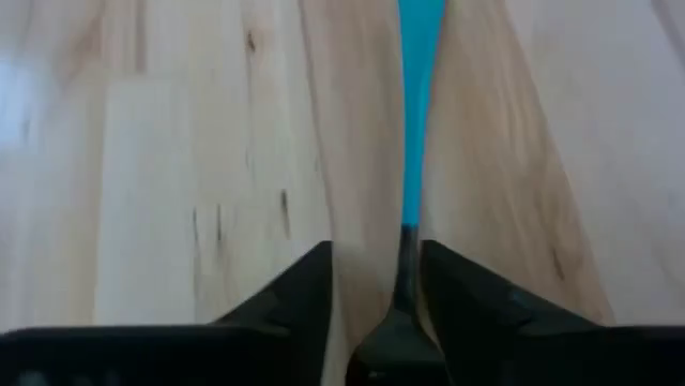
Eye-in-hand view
the thin teal-blue handle forward offset from the fingertips along the gripper's axis (cm): 3
Up or down in image to aim the fingers at the thin teal-blue handle: up
the teal-handled utensil relative to gripper (cm): right: 0, down: 2, back: 2
